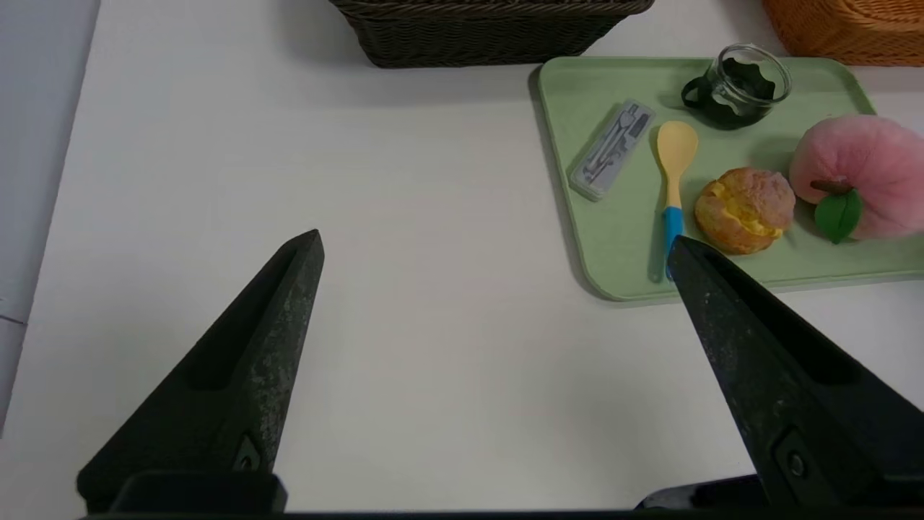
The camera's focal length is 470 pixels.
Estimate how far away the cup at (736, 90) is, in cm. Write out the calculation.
Real span ≈ 8.9 cm
Endpoints: (706, 119), (773, 55)
Apparent span = sqrt((773 - 706)^2 + (119 - 55)^2) = 93 px
Depth = focal length * real span / apparent span = 470 * 8.9 / 93 = 45.0 cm
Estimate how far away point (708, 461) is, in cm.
35.0
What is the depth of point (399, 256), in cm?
38.7
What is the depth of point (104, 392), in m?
0.322
